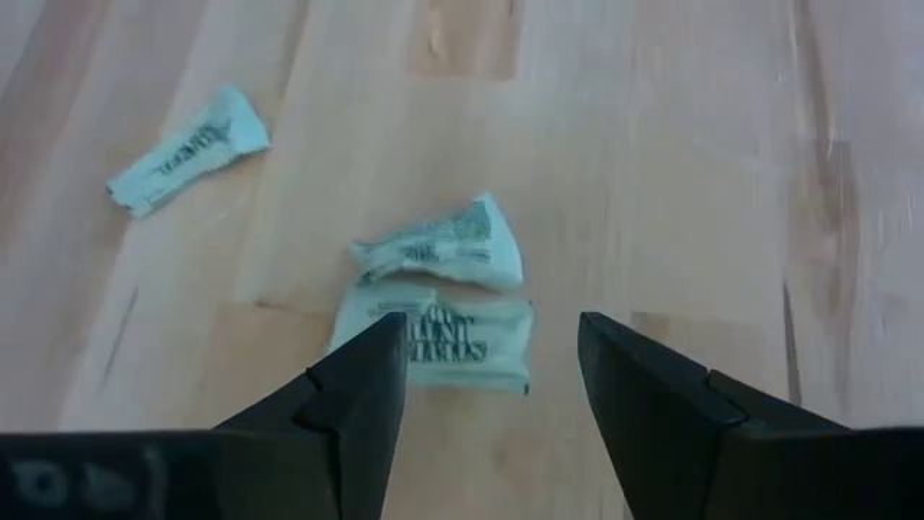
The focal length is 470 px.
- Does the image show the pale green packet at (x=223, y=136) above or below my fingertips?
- above
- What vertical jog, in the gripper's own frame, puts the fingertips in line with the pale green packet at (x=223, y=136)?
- up 3.7 centimeters
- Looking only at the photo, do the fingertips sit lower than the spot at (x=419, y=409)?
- no
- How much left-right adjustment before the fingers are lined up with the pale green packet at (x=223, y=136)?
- left 9.6 centimeters
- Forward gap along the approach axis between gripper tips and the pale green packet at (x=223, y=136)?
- 7.8 centimeters
